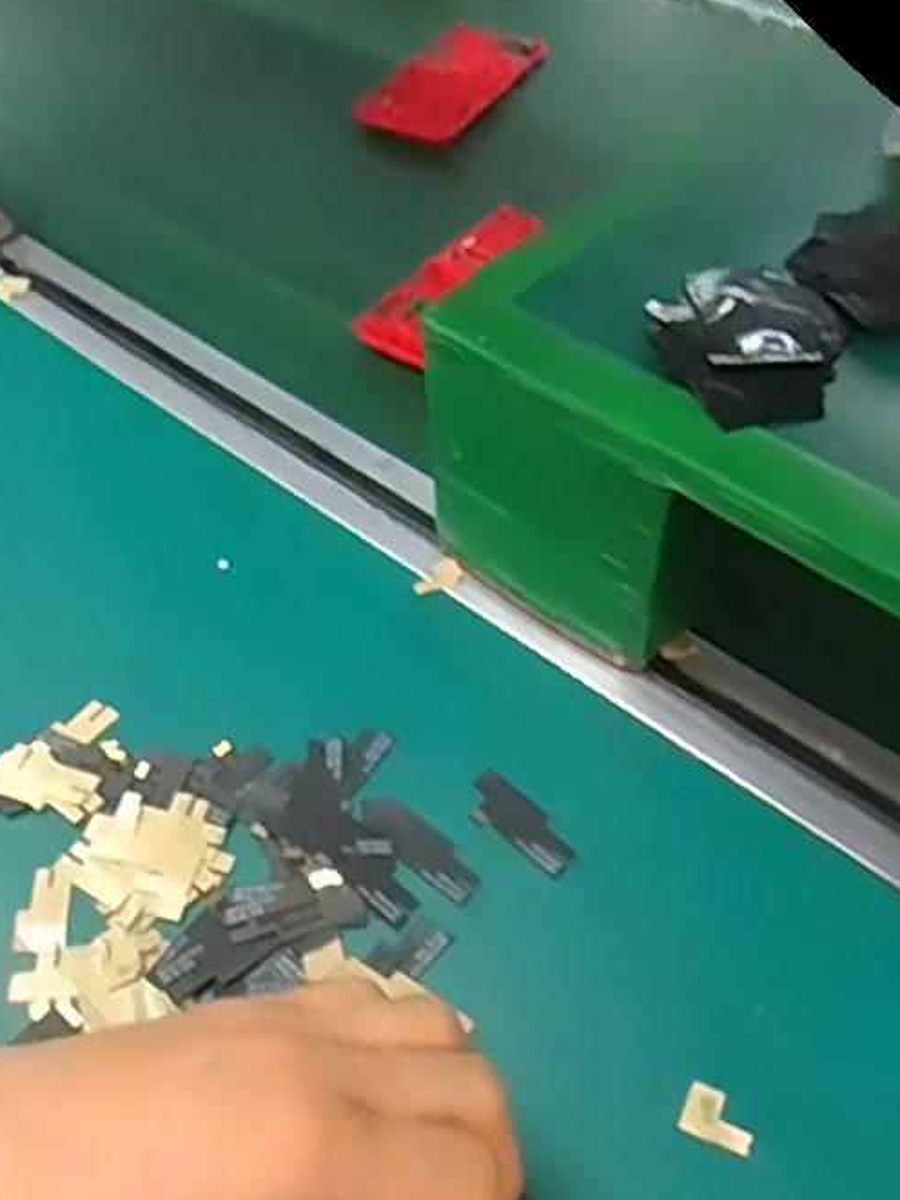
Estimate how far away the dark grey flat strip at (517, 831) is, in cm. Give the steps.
Edge pixels: (474, 782), (573, 862)
True span ≈ 4.0 cm
Apparent span = √((573 − 474)² + (862 − 782)²) = 127 px
Focal length ≈ 1130 px
Distance from the camera = focal length × true span ÷ apparent span = 1130 × 4.0 ÷ 127 = 35.6 cm
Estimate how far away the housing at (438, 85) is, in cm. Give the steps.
Edge pixels: (352, 116), (547, 47)
True span ≈ 11.3 cm
Apparent span = √((547 − 352)² + (116 − 47)²) = 207 px
Distance from the camera = focal length × true span ÷ apparent span = 1130 × 11.3 ÷ 207 = 61.7 cm
